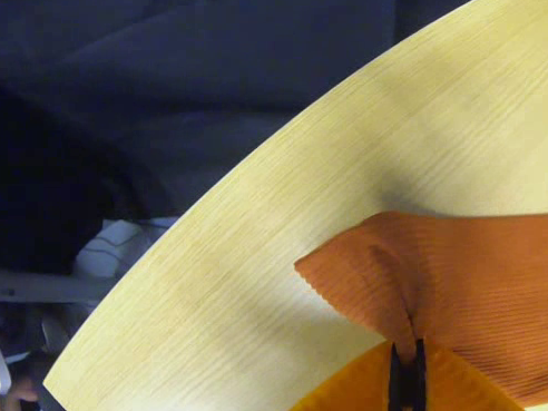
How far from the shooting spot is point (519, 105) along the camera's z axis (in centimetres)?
18.4

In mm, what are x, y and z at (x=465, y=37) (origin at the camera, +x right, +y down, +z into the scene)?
(127, -143, 205)

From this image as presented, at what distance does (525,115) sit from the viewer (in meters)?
0.182

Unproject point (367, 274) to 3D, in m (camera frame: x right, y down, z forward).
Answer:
(0.046, 0.040, 0.173)

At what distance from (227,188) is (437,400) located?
0.170 meters

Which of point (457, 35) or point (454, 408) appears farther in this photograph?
point (457, 35)

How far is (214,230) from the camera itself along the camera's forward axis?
0.706 ft

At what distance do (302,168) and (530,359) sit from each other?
188 mm

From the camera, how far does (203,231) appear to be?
0.217 meters

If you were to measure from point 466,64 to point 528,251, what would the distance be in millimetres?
151

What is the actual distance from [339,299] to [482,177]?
116 millimetres

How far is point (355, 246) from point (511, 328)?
0.105 m

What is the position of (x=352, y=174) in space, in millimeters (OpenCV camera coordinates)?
(45, -21, 202)

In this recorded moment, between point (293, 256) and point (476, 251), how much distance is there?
10.4 cm

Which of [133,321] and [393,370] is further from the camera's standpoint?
[133,321]

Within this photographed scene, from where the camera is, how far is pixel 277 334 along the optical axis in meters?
0.193

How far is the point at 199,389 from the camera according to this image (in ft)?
0.657

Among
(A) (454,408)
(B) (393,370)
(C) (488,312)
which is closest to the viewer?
(A) (454,408)

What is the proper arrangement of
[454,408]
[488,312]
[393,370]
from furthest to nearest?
[488,312] > [393,370] > [454,408]

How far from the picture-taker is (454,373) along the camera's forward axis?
0.103m

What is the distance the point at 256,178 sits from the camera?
21.5 centimetres

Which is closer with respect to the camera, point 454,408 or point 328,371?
point 454,408

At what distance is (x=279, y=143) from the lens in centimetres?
21.7
